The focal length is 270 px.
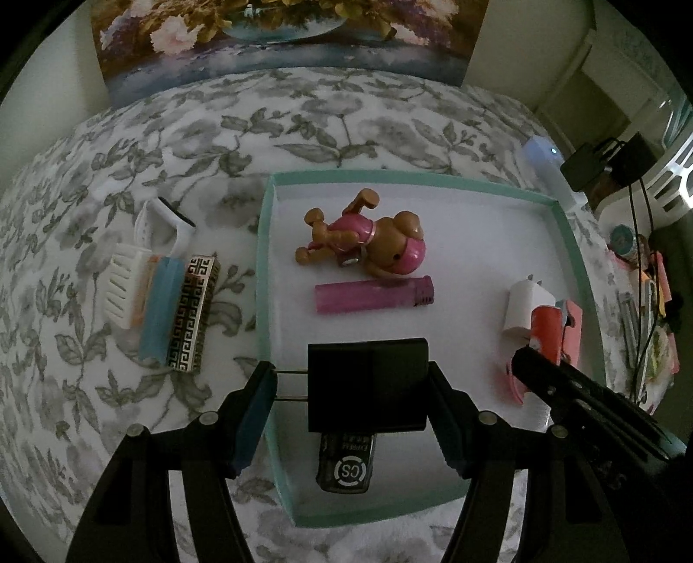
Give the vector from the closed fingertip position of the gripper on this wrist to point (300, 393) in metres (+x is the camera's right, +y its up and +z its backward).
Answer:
(-0.028, -0.025, -0.026)

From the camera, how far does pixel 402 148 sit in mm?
230

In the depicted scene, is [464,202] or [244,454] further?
[464,202]

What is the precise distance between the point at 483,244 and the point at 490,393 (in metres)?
0.122

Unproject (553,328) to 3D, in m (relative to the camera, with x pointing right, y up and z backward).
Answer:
(0.119, -0.018, -0.118)

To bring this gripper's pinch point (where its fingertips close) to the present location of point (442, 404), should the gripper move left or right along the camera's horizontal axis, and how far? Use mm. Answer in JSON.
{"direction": "right", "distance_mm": 35}

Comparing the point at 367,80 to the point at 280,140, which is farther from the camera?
the point at 367,80

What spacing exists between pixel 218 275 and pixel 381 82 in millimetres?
324

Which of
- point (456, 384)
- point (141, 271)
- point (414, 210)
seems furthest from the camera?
point (414, 210)

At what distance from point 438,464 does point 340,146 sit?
0.901 feet

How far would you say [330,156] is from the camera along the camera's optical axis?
0.702 feet

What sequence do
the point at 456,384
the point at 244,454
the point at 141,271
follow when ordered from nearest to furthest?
the point at 244,454, the point at 141,271, the point at 456,384

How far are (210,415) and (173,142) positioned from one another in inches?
11.13

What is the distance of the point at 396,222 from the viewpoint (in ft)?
0.506

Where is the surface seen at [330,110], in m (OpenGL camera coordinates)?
(-0.016, 0.204, -0.239)

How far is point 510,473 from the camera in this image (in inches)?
1.92

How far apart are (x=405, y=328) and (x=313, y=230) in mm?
88

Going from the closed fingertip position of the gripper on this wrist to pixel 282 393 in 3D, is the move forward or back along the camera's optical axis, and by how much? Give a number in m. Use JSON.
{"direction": "forward", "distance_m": 0.025}

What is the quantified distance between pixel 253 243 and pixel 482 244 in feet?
0.608

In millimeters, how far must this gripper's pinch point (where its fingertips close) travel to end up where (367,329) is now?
47

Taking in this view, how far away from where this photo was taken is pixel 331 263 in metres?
0.182

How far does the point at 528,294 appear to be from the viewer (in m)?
0.167

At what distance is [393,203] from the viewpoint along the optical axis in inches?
7.93

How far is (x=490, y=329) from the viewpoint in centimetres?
18.2

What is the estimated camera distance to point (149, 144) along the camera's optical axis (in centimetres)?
20.5

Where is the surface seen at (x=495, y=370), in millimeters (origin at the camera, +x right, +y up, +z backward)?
(113, -55, -174)
